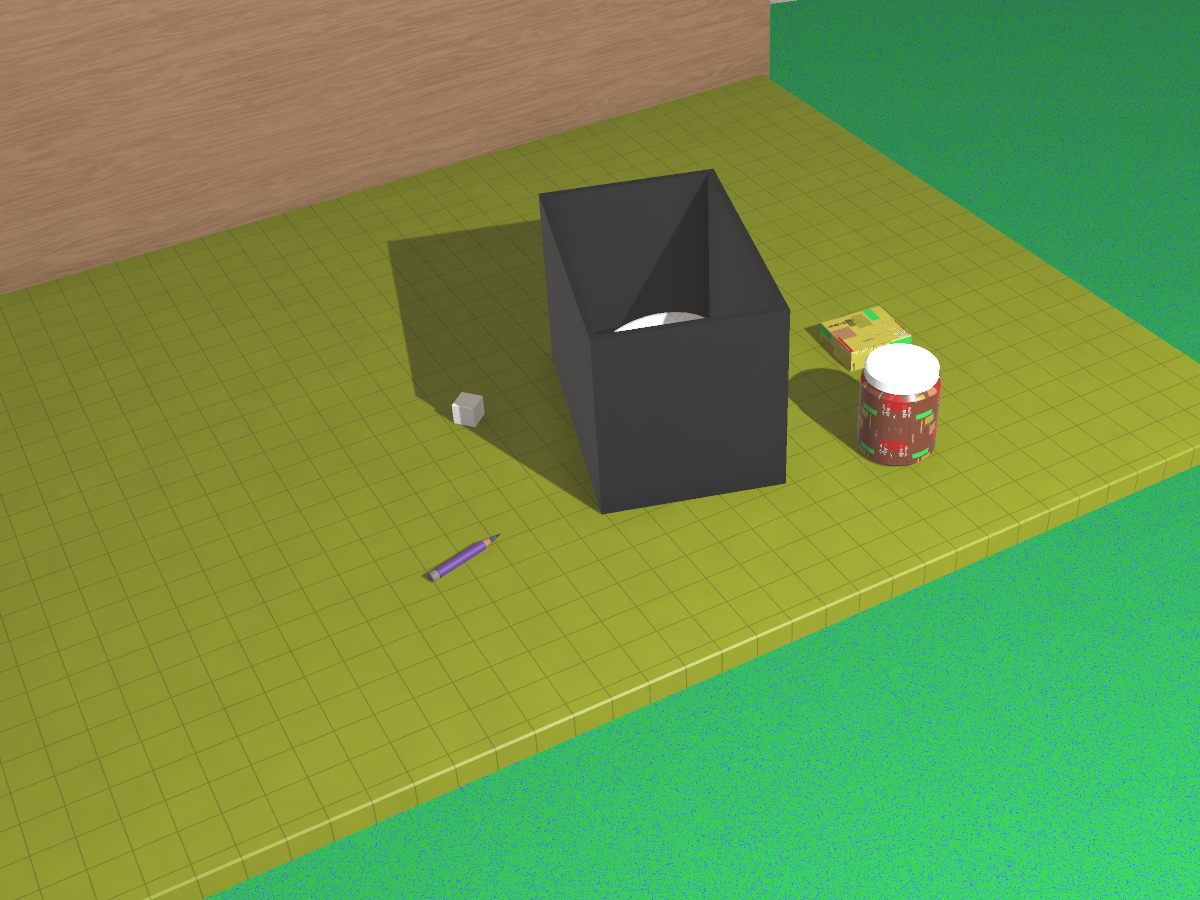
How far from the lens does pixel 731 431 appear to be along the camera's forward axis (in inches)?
64.56

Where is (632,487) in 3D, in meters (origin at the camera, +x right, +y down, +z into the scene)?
(0.034, 0.039, 1.659)

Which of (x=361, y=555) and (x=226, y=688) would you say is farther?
(x=361, y=555)

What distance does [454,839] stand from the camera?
231.7 cm

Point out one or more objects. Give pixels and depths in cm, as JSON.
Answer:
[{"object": "pen", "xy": [460, 559], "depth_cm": 161.6}, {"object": "box", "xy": [861, 335], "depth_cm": 186.0}]

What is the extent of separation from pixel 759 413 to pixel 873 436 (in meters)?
0.14

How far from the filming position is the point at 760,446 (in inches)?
65.34

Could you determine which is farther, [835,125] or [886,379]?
[835,125]

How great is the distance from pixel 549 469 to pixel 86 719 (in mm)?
544

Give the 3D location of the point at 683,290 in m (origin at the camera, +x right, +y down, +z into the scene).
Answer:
(0.098, -0.187, 1.876)

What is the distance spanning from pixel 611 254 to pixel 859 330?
305 millimetres

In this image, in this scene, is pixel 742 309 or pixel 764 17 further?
pixel 764 17

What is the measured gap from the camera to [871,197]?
2.17 metres

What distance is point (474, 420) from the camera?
179.7 centimetres

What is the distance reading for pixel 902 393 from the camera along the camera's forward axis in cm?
164.8

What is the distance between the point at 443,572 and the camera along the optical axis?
160.4 cm

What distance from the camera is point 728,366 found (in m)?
1.59

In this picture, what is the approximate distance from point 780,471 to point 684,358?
7.59 inches
